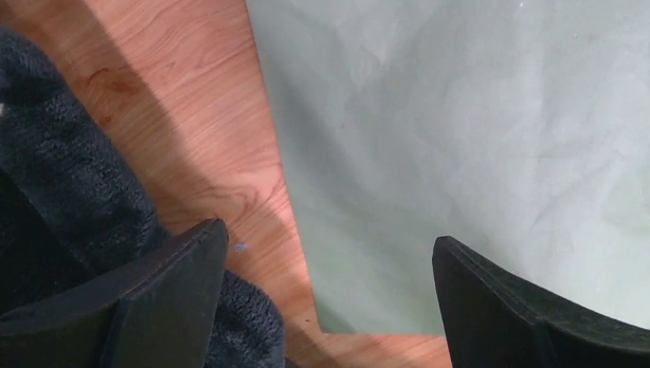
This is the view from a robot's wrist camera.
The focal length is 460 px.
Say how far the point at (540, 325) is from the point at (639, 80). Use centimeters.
~18cm

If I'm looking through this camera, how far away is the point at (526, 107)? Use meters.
~0.21m

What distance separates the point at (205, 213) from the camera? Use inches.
~10in

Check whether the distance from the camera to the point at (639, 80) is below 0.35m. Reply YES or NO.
YES

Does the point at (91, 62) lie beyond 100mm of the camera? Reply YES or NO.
YES

